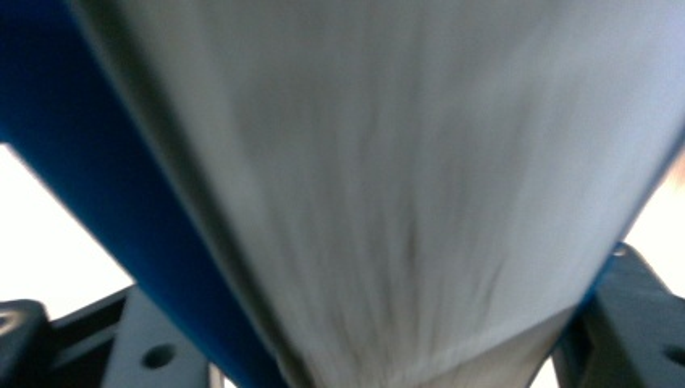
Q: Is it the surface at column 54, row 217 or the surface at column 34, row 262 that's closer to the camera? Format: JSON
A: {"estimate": "surface at column 34, row 262"}
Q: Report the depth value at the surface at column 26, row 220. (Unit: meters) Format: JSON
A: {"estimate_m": 0.280}
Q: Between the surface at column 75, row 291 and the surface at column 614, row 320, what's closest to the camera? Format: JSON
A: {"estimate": "surface at column 614, row 320"}
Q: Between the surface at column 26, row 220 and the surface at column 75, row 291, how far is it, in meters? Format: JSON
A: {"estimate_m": 0.109}
